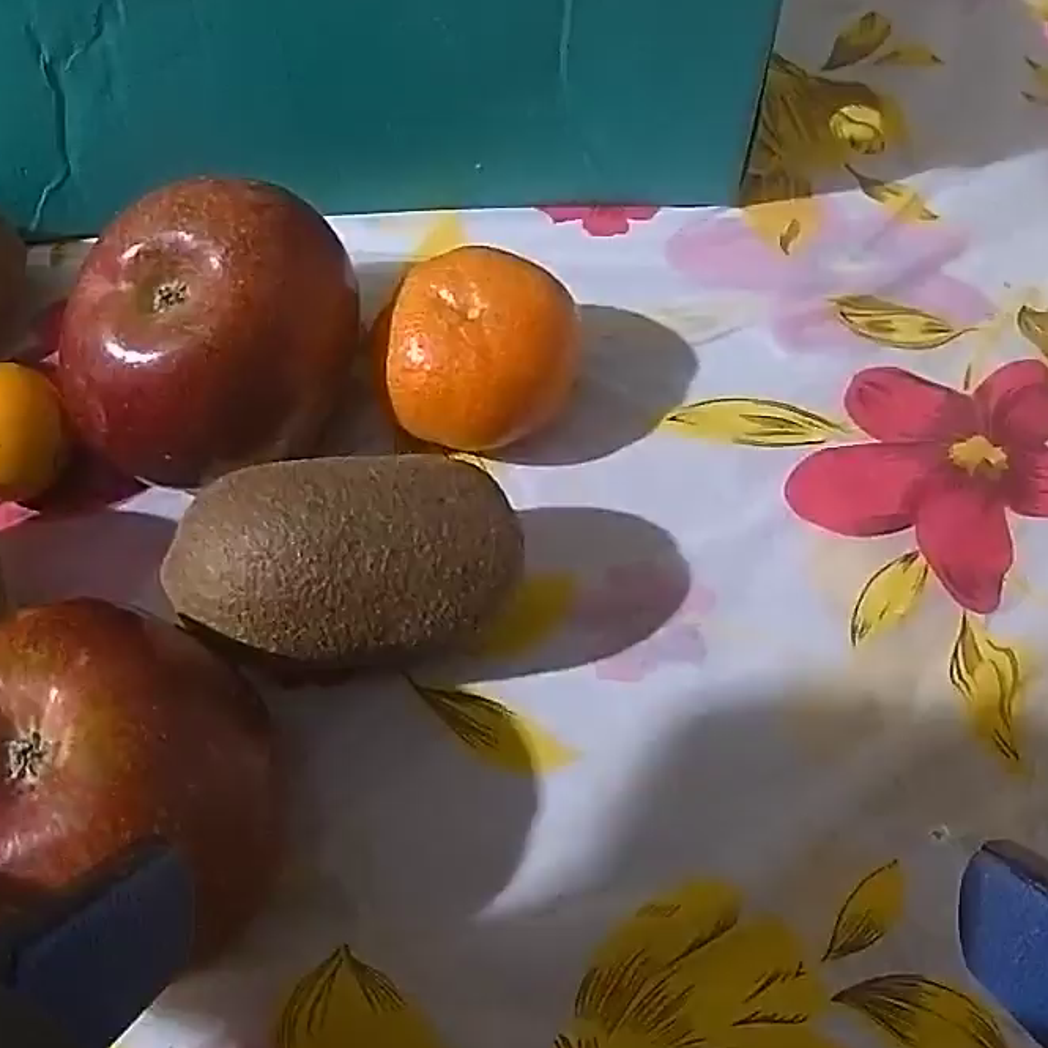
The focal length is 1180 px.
Question: Tell me the actual length of the kiwi located at (306, 561).
Answer: about 6.7 centimeters

Question: Tell me the distance between the camera and the tiny orange fruit located at (481, 333).
Answer: about 24.0 centimeters

Question: From this photo, how wide is the kiwi located at (306, 561)?
Answer: about 3.8 centimeters

